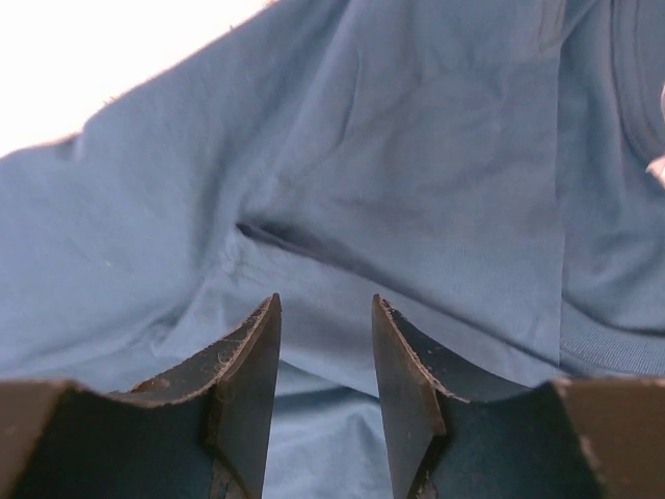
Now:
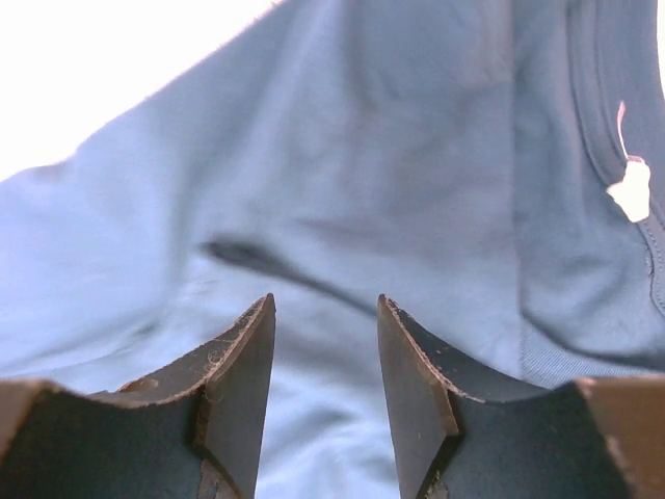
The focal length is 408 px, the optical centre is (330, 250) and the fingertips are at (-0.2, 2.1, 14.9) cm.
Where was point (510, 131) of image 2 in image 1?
[556, 107]
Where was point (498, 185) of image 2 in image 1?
[542, 163]
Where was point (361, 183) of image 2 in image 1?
[403, 161]
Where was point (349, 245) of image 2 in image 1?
[389, 226]
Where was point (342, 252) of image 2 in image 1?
[382, 232]
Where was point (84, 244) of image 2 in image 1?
[97, 227]
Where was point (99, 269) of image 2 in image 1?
[115, 253]
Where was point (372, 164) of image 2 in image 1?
[415, 142]
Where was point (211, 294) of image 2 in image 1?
[241, 277]
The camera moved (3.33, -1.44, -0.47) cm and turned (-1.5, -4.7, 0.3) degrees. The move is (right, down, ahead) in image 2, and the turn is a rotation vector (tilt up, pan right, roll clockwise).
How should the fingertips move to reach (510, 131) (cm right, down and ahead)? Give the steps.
In image 1: (556, 107)
Lens distortion: small
With the camera's turn undone = (556, 107) rotated by (1.5, 4.7, -0.3) degrees = (604, 86)
Disparity in x = 604 − 510 = 94 px
Pixels from centre = 604 − 330 = 274 px
Depth = (focal length × move right − pixels from centre × move ahead) ÷ disparity = (408 × 3.33 − 274 × (-0.47)) ÷ 94 = (1358.64 − (-128.78)) ÷ 94 = 1487.42 ÷ 94 = 15.8 cm
Right of the camera = (x − centre x) × depth ÷ focal length = (510 − 330) × 15.8 ÷ 408 = 7.0 cm
Down from the camera = (y − centre y) × depth ÷ focal length = (131 − 250) × 15.8 ÷ 408 = -4.6 cm
From the fingertips = (right, down, depth) − fingertips = (7.0, -4.6, 15.8) − (-0.2, 2.1, 14.9) = (7.2, -6.7, 0.9) cm
Between the fingers? no
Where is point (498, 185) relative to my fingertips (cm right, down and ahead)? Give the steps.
In image 1: (542, 163)
Lens distortion: small
With the camera's turn undone = (542, 163) rotated by (1.5, 4.7, -0.3) degrees = (587, 146)
Disparity in x = 587 − 498 = 89 px
Pixels from centre = 587 − 330 = 257 px
Depth = (focal length × move right − pixels from centre × move ahead) ÷ disparity = (408 × 3.33 − 257 × (-0.47)) ÷ 89 = (1358.64 − (-120.79)) ÷ 89 = 1479.43 ÷ 89 = 16.6 cm
Right of the camera = (x − centre x) × depth ÷ focal length = (498 − 330) × 16.6 ÷ 408 = 6.8 cm
Down from the camera = (y − centre y) × depth ÷ focal length = (185 − 250) × 16.6 ÷ 408 = -2.6 cm
From the fingertips = (right, down, depth) − fingertips = (6.8, -2.6, 16.6) − (-0.2, 2.1, 14.9) = (7.0, -4.7, 1.7) cm
Between the fingers? no
